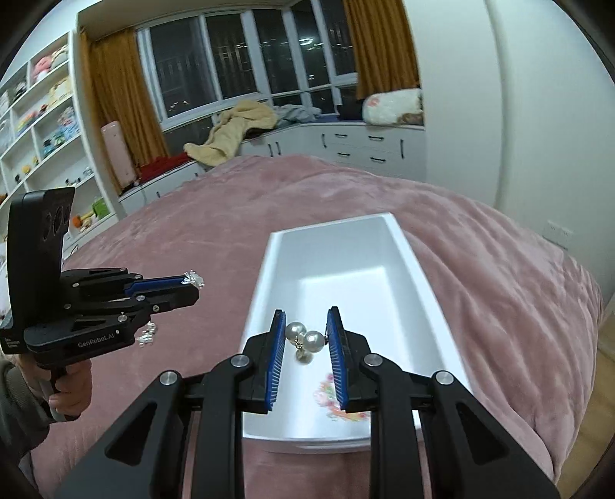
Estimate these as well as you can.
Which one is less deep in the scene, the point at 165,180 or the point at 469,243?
The point at 469,243 is closer.
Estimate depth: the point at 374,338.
I'd estimate 0.283 metres.
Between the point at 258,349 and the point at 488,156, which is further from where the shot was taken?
My answer is the point at 488,156.
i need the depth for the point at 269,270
Approximately 0.287 metres.
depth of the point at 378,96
The point at 378,96 sits about 1.291 metres away.
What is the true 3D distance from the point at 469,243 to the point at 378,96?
About 1.433 metres, straight-line.
